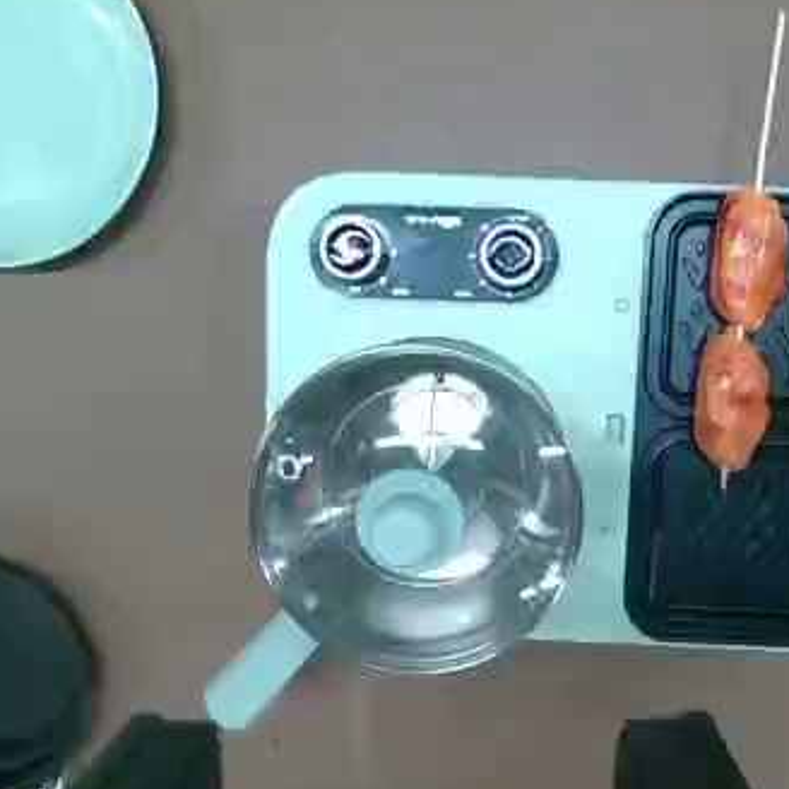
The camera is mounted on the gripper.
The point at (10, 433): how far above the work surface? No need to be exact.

0.00 m

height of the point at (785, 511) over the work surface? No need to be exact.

0.05 m

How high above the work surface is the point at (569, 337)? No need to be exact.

0.05 m

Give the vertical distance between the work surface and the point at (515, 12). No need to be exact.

0.00 m

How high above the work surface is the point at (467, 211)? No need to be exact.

0.06 m

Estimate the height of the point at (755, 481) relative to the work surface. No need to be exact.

0.05 m

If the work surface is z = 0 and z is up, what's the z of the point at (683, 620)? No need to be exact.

0.05 m

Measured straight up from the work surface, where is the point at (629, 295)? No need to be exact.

0.06 m

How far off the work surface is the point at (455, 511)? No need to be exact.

0.17 m

